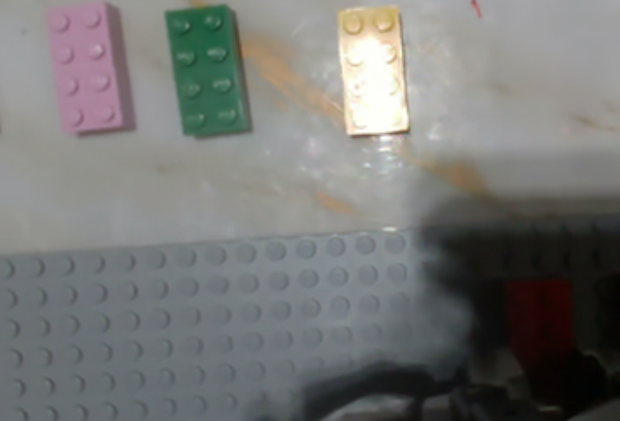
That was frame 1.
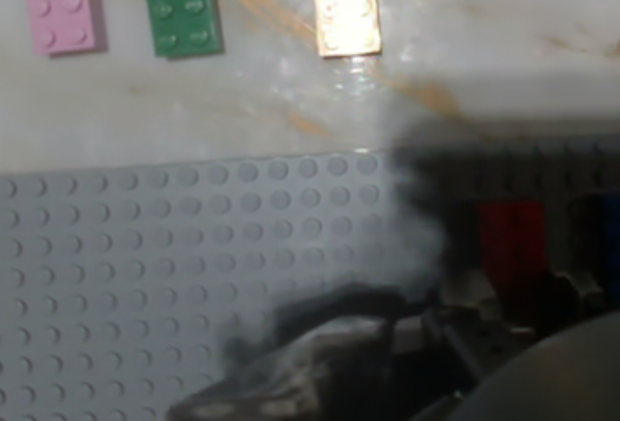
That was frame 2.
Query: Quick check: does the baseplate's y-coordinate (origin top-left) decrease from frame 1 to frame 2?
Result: Yes
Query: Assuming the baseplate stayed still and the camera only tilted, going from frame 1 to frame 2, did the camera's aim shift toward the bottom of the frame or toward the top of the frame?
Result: Toward the bottom of the frame
